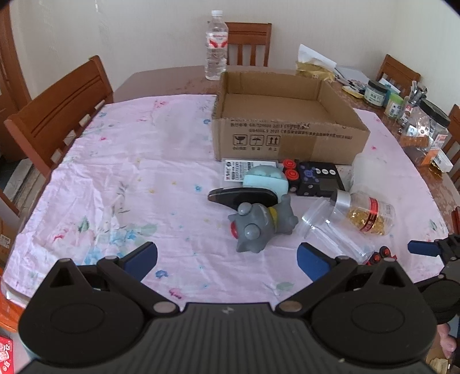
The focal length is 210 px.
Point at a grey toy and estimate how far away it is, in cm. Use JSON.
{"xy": [256, 223], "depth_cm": 21.8}
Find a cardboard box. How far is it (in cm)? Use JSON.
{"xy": [253, 129], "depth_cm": 28.2}
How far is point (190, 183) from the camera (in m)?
0.299
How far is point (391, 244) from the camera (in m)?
0.230
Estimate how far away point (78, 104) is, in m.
0.464
